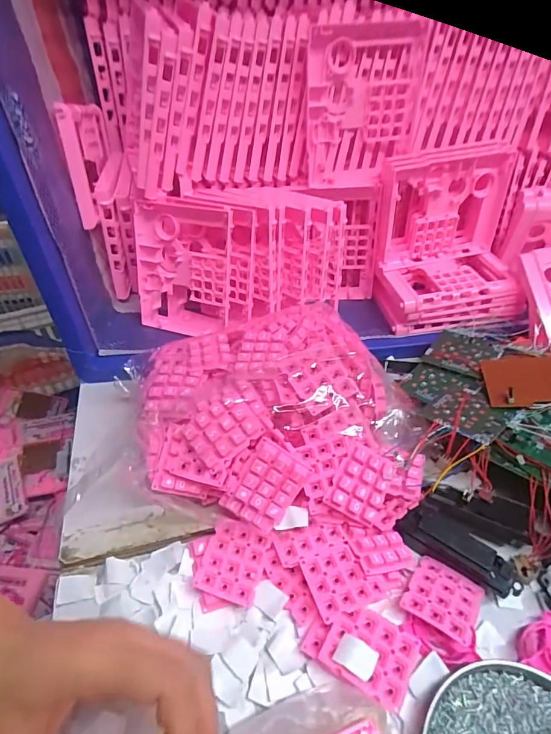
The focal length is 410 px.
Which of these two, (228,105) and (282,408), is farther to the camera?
(228,105)

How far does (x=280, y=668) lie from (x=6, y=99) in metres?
0.52

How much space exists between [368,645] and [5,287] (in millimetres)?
1857

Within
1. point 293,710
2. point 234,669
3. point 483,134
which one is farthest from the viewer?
point 483,134

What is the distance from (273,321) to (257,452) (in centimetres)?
15.4

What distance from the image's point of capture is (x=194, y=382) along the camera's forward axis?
400 mm

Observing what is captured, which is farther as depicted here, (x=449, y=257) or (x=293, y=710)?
(x=449, y=257)

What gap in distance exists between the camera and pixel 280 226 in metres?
0.48

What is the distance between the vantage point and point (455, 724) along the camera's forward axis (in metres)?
0.27

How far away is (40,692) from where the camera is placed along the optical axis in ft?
0.63

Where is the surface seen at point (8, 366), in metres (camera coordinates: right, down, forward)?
(-0.737, -0.002, 1.141)

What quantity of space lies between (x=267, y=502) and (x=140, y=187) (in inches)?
15.60

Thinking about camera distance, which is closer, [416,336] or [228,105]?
[228,105]

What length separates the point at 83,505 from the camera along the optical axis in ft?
1.25

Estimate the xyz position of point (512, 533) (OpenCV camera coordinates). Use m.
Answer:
(0.207, 0.146, 0.362)

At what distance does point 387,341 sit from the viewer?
54.7 centimetres

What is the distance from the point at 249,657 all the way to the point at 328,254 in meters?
0.41

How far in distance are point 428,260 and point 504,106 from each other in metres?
0.20

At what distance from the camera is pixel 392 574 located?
0.34m

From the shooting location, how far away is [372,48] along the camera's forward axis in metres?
0.46

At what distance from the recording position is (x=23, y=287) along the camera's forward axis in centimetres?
166.9

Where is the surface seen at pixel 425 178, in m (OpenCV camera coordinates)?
(0.182, -0.230, 0.503)

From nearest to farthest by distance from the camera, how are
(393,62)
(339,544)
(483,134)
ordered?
(339,544), (393,62), (483,134)
